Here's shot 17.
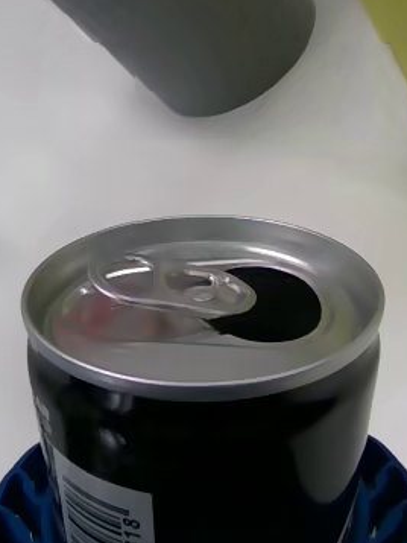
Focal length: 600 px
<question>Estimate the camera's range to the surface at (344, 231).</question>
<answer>About 375 mm</answer>
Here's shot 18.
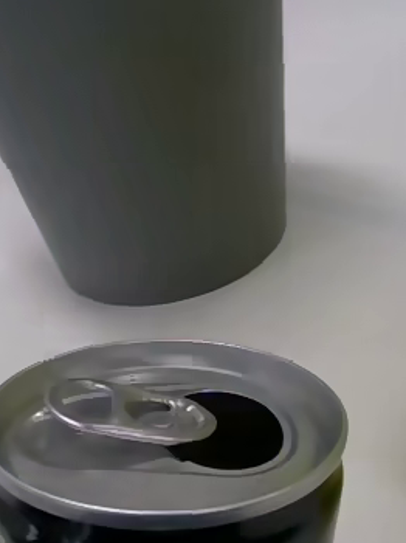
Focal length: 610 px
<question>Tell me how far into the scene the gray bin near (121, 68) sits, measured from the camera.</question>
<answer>About 286 mm</answer>
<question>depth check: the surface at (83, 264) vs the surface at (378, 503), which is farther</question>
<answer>The surface at (83, 264)</answer>
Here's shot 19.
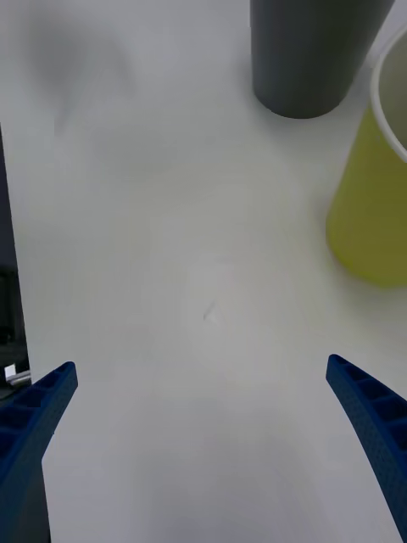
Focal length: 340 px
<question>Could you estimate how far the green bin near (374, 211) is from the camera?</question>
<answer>About 306 mm</answer>
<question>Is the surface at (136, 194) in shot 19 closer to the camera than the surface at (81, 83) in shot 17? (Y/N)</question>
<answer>Y</answer>
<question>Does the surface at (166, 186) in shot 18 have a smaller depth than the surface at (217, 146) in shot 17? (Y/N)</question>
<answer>Y</answer>
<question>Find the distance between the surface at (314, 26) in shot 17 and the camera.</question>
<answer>About 472 mm</answer>
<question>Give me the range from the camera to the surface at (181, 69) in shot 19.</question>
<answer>About 575 mm</answer>
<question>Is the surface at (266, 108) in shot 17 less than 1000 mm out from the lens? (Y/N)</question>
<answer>Y</answer>
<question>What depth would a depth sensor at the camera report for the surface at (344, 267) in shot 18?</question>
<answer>About 358 mm</answer>
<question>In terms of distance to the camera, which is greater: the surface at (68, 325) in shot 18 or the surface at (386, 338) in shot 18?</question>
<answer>The surface at (68, 325) in shot 18</answer>
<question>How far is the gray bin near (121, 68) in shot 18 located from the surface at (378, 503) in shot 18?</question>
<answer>About 214 mm</answer>
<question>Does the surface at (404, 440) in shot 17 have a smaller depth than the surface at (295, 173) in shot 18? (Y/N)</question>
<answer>Y</answer>
